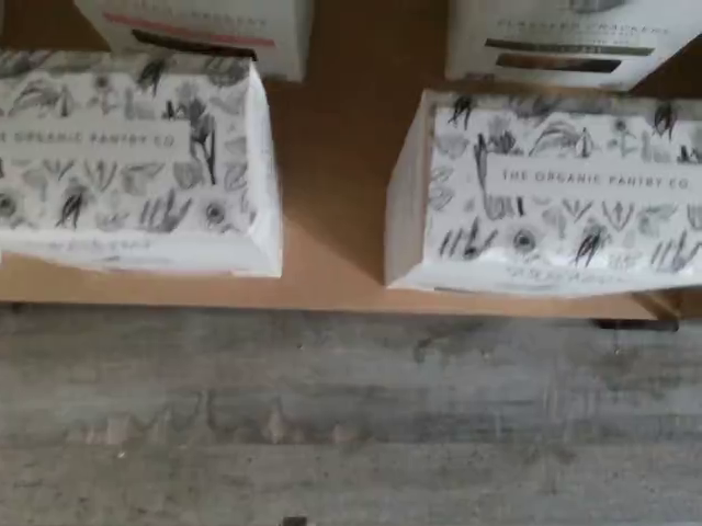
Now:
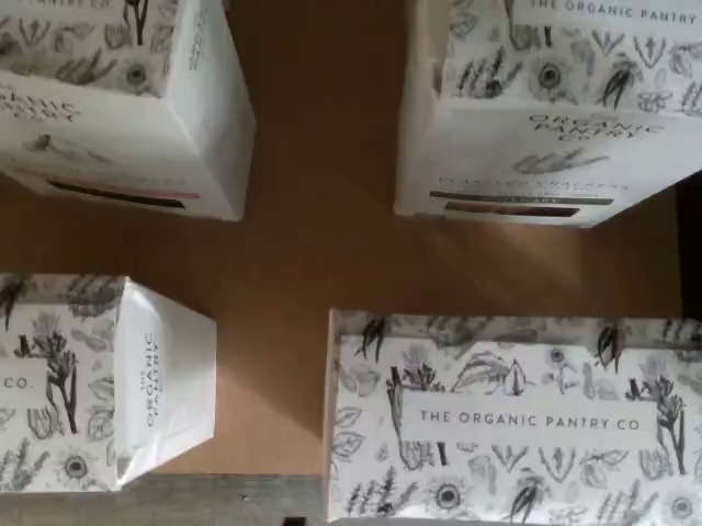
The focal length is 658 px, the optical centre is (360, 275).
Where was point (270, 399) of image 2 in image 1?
[331, 245]
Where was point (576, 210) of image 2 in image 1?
[617, 64]
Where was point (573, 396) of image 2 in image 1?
[632, 158]
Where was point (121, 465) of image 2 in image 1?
[251, 216]
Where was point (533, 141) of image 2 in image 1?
out of view
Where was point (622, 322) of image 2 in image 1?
[674, 102]
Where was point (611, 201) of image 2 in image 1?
[651, 50]
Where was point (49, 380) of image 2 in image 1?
[192, 139]
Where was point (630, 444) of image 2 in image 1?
[679, 200]
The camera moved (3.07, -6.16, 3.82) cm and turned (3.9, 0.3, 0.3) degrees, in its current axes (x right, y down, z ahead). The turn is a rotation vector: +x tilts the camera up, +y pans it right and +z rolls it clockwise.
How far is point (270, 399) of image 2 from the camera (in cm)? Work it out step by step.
Same point in image 1: (331, 245)
Lens distortion: small
Corrected for the turn = (331, 245) rotated by (-3.9, -0.3, -0.3) degrees = (328, 290)
Shift in y = 290 − 399 = -109 px
Pixels from centre = 290 − 275 = 15 px
Depth = (focal length × move down − pixels from centre × move ahead) ÷ shift = (658 × (-6.16) − 15 × 3.82) ÷ (-109) = (-4053.28 − 57.3) ÷ (-109) = -4110.58 ÷ (-109) = 37.7 cm
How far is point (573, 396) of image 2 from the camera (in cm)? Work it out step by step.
Same point in image 1: (632, 158)
Lens distortion: small
Corrected for the turn = (632, 158) rotated by (-3.9, -0.3, -0.3) degrees = (625, 203)
Shift in y = 203 − 396 = -193 px
Pixels from centre = 203 − 275 = -72 px
Depth = (focal length × move down − pixels from centre × move ahead) ÷ shift = (658 × (-6.16) − (-72) × 3.82) ÷ (-193) = (-4053.28 − (-275.04)) ÷ (-193) = -3778.24 ÷ (-193) = 19.6 cm
